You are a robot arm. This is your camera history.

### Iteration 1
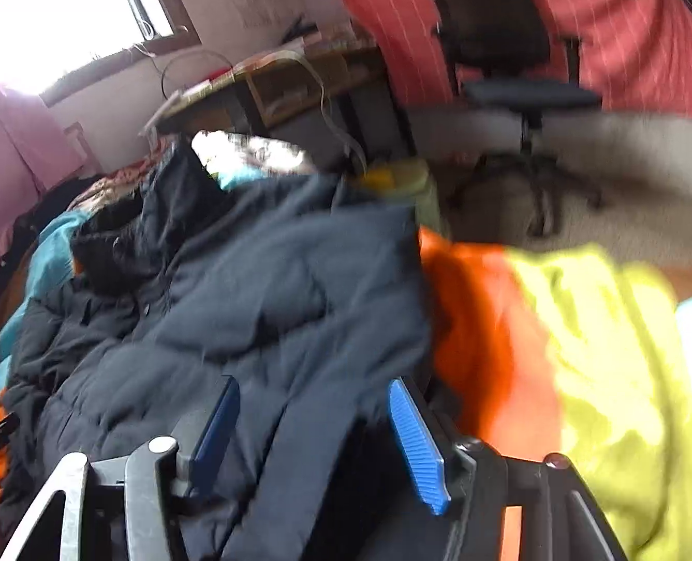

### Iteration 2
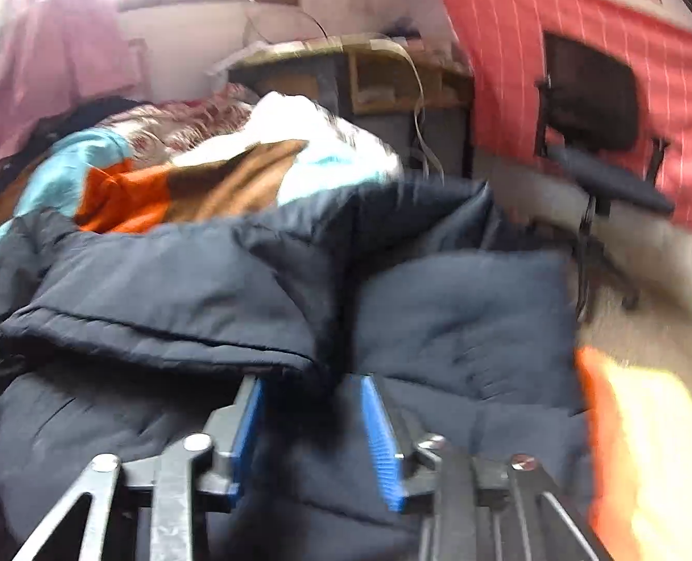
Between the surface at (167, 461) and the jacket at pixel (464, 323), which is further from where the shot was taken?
jacket at pixel (464, 323)
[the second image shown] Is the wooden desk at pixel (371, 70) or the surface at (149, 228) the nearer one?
surface at (149, 228)
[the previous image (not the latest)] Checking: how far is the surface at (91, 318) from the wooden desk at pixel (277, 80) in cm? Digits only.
66
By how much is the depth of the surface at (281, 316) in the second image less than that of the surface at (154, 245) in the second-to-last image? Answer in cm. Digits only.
18
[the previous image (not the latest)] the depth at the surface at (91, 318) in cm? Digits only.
30
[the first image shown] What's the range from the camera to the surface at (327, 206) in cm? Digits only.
28
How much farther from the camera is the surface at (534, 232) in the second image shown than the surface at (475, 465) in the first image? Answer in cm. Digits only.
115
